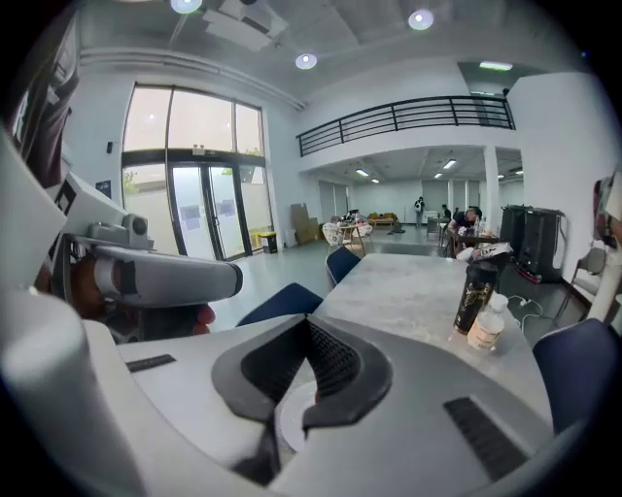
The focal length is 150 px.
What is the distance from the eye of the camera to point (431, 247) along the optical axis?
3358 millimetres

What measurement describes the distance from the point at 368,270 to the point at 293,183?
4490mm

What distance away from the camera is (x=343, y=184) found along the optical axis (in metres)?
7.15

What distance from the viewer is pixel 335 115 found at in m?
3.50

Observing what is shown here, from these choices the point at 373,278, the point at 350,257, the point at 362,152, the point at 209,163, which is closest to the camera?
the point at 373,278

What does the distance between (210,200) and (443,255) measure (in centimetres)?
514.4

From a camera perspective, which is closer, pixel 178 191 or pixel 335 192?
pixel 178 191

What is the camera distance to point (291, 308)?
44.2 cm

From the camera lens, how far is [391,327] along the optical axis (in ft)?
1.14

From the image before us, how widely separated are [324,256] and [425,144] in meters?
3.60

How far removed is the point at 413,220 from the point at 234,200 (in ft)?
26.92

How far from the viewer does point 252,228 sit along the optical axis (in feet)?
12.78

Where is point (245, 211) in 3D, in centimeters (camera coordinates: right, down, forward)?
(-170.0, -91.6, 366.9)

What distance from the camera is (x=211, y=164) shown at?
2.72 m

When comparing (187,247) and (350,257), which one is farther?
(187,247)

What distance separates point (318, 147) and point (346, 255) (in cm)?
462.7

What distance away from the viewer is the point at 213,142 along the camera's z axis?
2659 millimetres

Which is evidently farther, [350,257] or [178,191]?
[178,191]

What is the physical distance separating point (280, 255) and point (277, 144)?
333.6cm

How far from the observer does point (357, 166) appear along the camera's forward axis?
483.3cm

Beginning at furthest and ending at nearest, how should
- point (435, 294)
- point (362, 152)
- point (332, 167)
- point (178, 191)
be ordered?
point (332, 167)
point (362, 152)
point (178, 191)
point (435, 294)

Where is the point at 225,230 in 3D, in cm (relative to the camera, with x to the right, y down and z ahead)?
(-204.0, -36.5, 330.1)

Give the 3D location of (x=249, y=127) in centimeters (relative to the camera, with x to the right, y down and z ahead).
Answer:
(-169.4, -333.8, 330.9)
